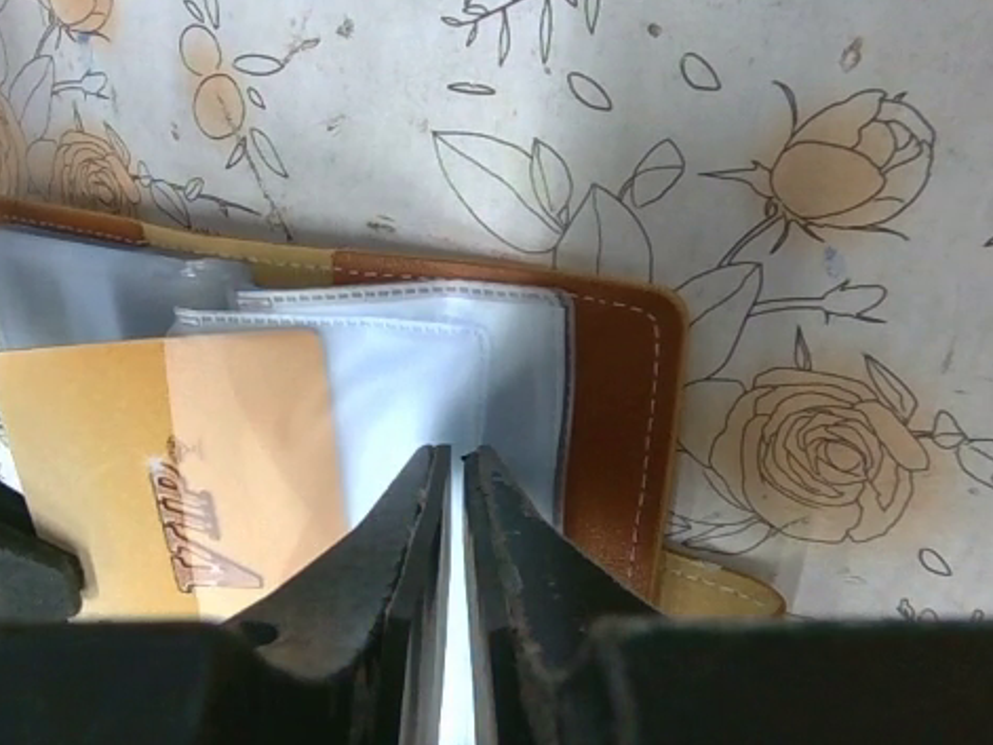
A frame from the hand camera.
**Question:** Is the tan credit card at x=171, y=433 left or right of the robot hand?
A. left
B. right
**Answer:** A

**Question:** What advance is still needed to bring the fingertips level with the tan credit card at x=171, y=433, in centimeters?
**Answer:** 0.8 cm

